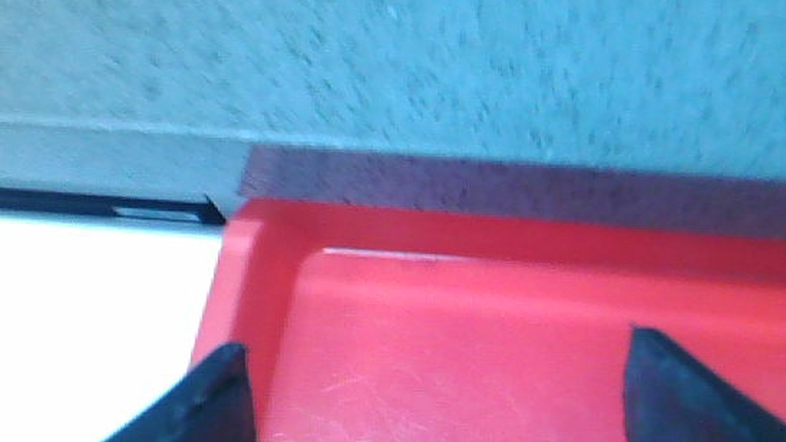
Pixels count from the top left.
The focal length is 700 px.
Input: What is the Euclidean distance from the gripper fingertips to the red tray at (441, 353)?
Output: 170 mm
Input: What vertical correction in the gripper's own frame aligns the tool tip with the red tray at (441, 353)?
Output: 87 mm down
